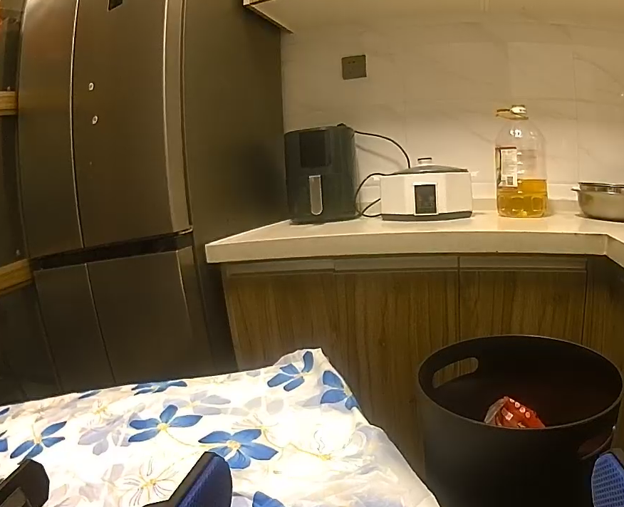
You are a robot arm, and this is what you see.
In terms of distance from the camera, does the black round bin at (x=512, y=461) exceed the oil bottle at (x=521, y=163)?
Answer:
No.
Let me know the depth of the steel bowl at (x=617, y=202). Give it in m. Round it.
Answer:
1.06 m.
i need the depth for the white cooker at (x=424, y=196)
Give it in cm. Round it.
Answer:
118 cm.
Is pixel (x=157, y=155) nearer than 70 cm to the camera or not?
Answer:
No.
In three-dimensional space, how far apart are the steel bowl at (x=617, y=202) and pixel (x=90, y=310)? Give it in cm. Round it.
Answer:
159 cm.
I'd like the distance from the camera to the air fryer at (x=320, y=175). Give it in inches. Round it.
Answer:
53 in.
